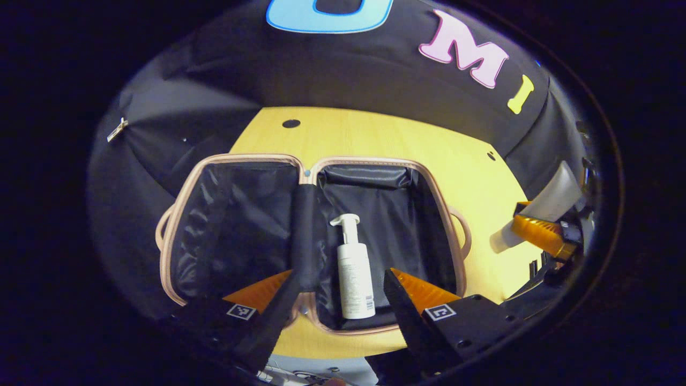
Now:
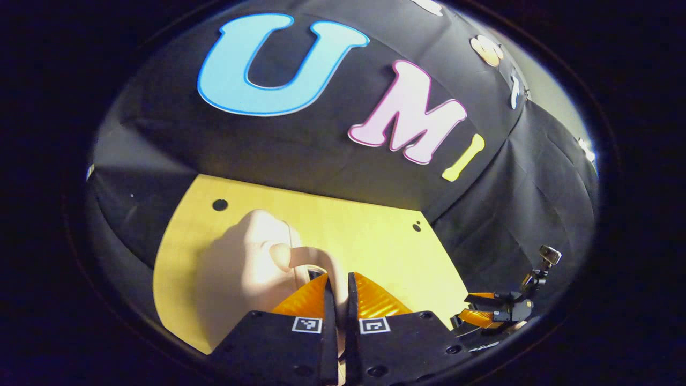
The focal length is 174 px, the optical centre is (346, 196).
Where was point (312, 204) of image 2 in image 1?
[390, 125]
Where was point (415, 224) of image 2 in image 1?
[489, 153]
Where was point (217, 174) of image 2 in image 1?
[284, 104]
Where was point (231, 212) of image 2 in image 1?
[302, 133]
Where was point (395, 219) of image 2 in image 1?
[471, 145]
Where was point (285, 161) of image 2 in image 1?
[361, 74]
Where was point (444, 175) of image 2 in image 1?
[509, 104]
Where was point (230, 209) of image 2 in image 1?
[301, 131]
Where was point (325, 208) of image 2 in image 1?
[404, 129]
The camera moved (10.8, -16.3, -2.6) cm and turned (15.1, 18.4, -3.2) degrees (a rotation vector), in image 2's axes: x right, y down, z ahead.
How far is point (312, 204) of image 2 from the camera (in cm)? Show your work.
Match in image 1: (390, 125)
Lens distortion: too large to triangulate
Estimated depth ~ 67.8 cm
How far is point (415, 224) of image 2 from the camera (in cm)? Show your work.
Match in image 1: (489, 153)
Lens distortion: too large to triangulate
Estimated depth ~ 86.3 cm
